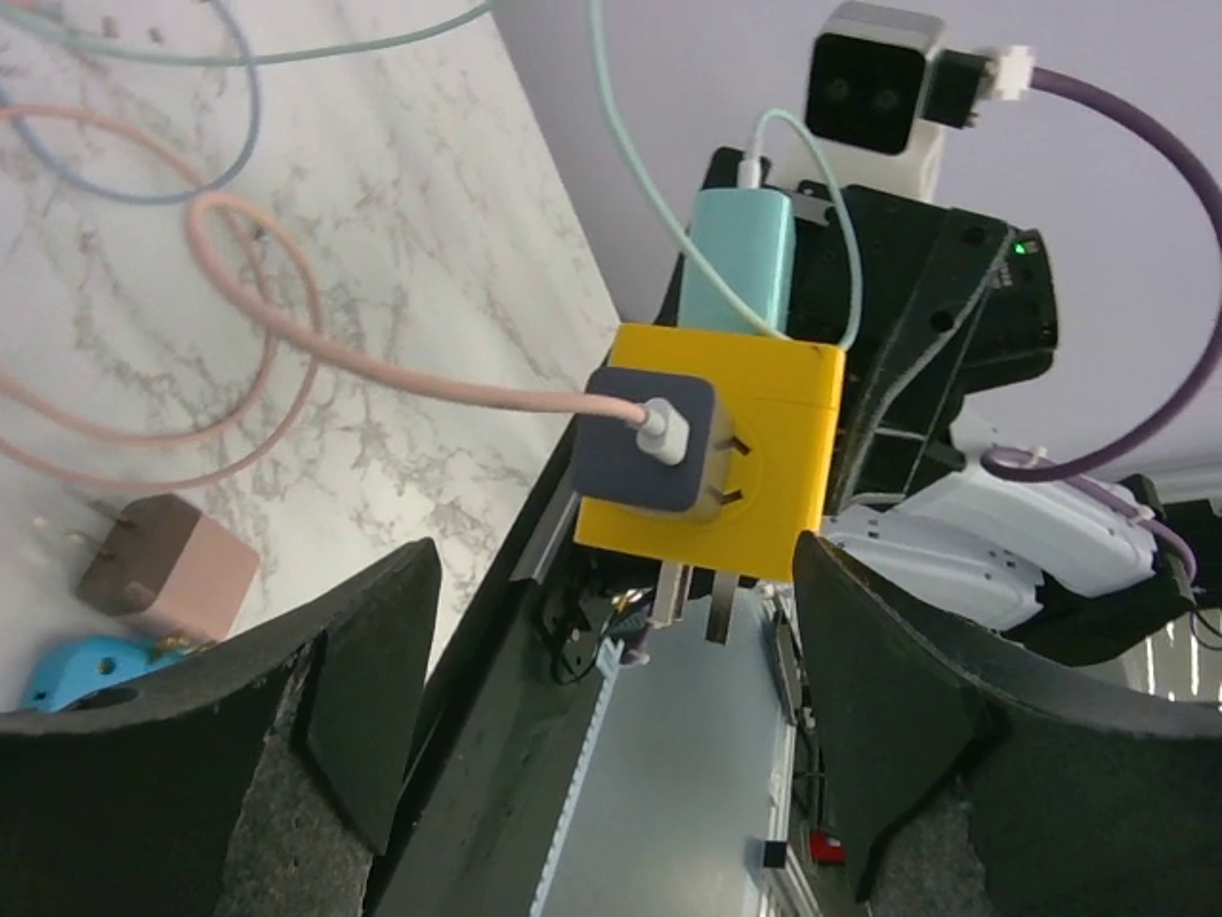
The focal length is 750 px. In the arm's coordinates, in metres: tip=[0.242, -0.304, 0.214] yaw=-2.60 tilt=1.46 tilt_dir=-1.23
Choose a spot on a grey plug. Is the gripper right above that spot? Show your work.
Grey plug: at (650, 436)
Where the gripper would land: (70, 655)
Gap right in the image ≈ -0.012 m, after correcting for the viewing angle (in raw pixels, the point is right of the landing spot)
Gap up in the image ≈ 0.018 m
Image right, in the arm's axes = (cos(yaw), sin(yaw)) = (cos(-2.60), sin(-2.60)) = (-0.857, -0.516)
Image up, in the arm's axes = (-sin(yaw), cos(yaw)) = (0.516, -0.857)
Move = gap right × image right + gap up × image up = -0.012 × (-0.857, -0.516) + 0.018 × (0.516, -0.857) = (0.020, -0.009) m
Goal = tip + move = (0.242, -0.304) + (0.020, -0.009) = (0.262, -0.313) m
Length of the move = √(0.020² + (-0.009)²) = 0.022 m
Lined up (within 0.02 m)? 0.022 ≥ 0.02, so no
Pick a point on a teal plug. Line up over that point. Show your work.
Teal plug: at (741, 258)
Where the gripper would land: (70, 655)
Gap right in the image ≈ 0.026 m
Gap up in the image ≈ 0.086 m
Image right, in the arm's axes = (cos(yaw), sin(yaw)) = (cos(-2.60), sin(-2.60)) = (-0.857, -0.516)
Image up, in the arm's axes = (-sin(yaw), cos(yaw)) = (0.516, -0.857)
Move = gap right × image right + gap up × image up = 0.026 × (-0.857, -0.516) + 0.086 × (0.516, -0.857) = (0.022, -0.087) m
Goal = tip + move = (0.242, -0.304) + (0.022, -0.087) = (0.264, -0.391) m
Length of the move = √(0.022² + (-0.087)²) = 0.090 m
Lined up to begin with (within 0.02 m)? 0.090 ≥ 0.02, so no
